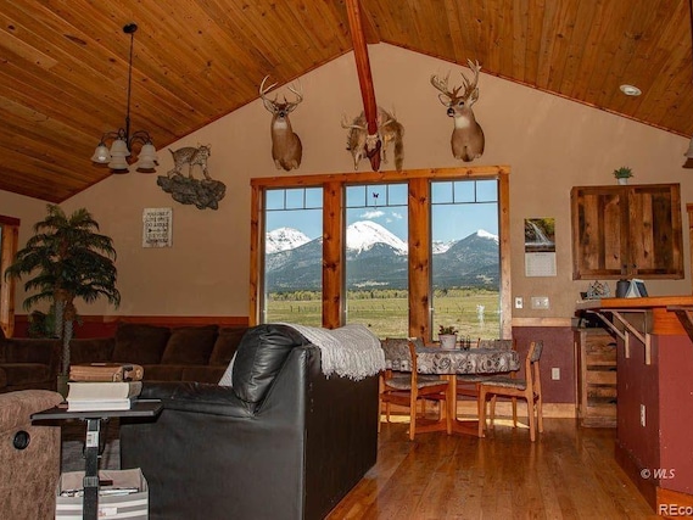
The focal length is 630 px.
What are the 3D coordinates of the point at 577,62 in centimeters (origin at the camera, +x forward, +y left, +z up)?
(581, -213, 182)

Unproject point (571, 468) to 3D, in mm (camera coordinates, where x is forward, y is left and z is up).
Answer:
(4308, -1537, -1421)

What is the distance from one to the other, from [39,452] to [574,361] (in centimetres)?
536

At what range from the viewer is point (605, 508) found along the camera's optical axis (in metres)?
3.39

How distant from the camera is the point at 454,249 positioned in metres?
6.97

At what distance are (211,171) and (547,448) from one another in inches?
193

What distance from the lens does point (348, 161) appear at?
7254 mm

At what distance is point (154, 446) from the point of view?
287 cm

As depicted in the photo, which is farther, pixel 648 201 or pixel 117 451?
pixel 648 201

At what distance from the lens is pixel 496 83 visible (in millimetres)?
6898

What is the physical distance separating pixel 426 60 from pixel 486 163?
4.55 feet

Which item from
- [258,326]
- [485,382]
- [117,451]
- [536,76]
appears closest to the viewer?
[258,326]

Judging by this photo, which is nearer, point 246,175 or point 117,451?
point 117,451

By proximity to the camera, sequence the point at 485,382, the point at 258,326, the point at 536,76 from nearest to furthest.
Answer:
the point at 258,326 → the point at 485,382 → the point at 536,76

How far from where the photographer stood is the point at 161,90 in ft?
21.7

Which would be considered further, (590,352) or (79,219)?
(79,219)

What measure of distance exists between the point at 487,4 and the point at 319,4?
5.58 ft

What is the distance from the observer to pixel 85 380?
7.07ft

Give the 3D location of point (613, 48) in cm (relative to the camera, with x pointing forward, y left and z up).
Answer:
(526, -222, 177)

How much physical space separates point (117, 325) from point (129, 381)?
5.09 meters

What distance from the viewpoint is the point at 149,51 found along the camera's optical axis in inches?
233

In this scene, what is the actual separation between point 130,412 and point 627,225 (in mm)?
5381

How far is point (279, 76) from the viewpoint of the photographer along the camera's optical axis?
7.31 metres
